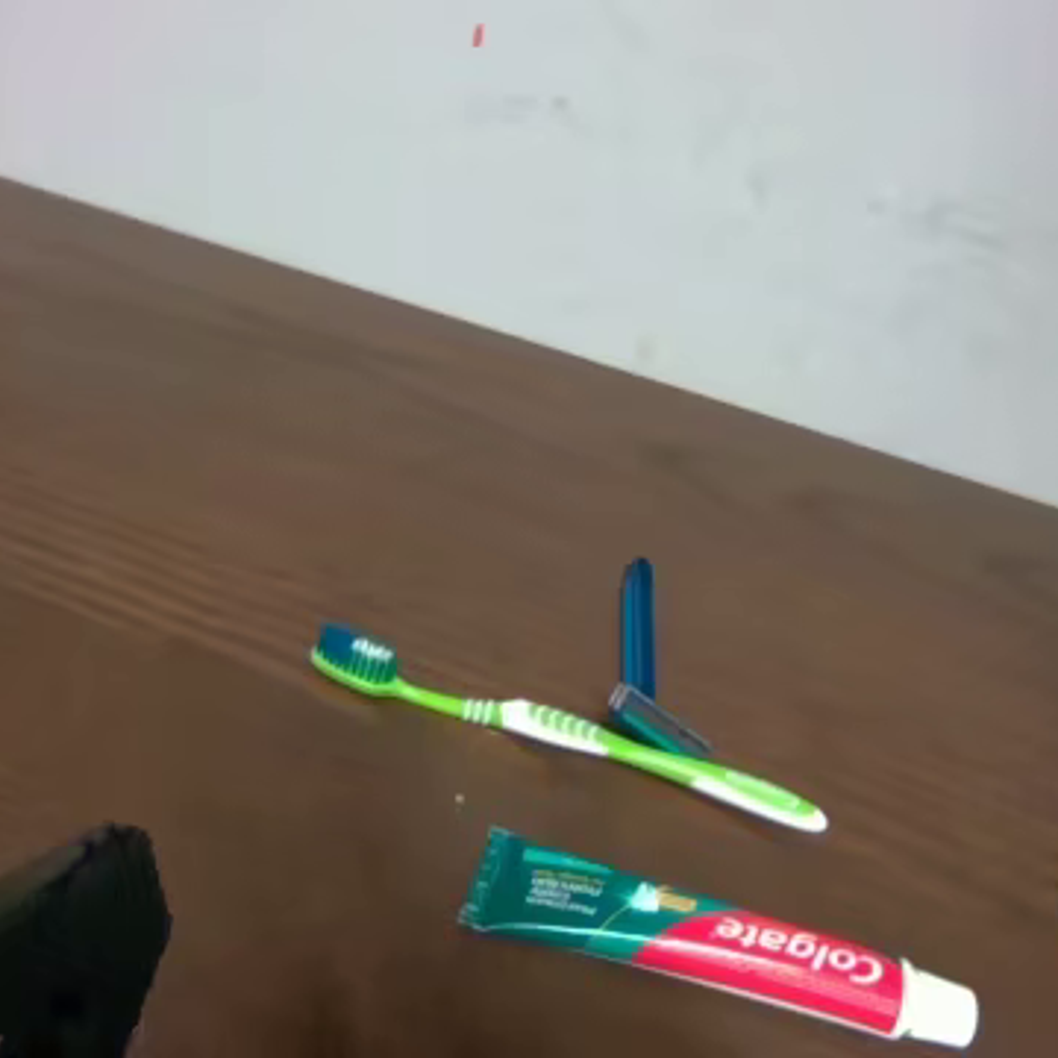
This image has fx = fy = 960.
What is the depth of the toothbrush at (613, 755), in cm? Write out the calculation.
True size ≈ 18.4 cm
Edge pixels: (317, 646), (819, 831)
Size in the image = √((819 − 317)² + (831 − 646)²) = 535 px
Depth = focal length × true size ÷ size in the image = 960 × 18.4 ÷ 535 = 33.0 cm
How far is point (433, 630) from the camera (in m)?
0.366
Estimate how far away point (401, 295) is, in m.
0.622
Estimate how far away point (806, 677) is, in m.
0.400
